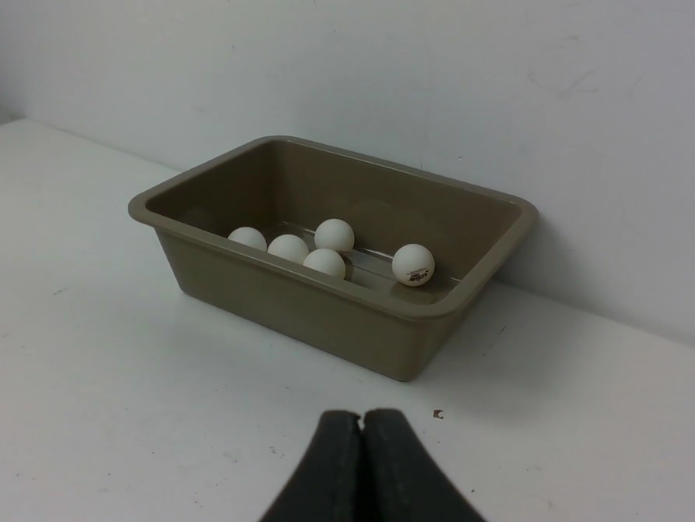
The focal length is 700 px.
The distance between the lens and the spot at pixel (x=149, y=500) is 455 millimeters.
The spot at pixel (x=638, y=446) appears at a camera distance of 515 millimeters.
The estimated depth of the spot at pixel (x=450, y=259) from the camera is 700 millimeters.
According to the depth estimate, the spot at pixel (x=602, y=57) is 561 millimeters from the camera.
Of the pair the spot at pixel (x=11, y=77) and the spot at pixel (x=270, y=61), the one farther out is the spot at pixel (x=11, y=77).
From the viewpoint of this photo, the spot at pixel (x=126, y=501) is 454 millimeters away.
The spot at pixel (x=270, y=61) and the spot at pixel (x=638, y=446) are 503 millimeters apart.
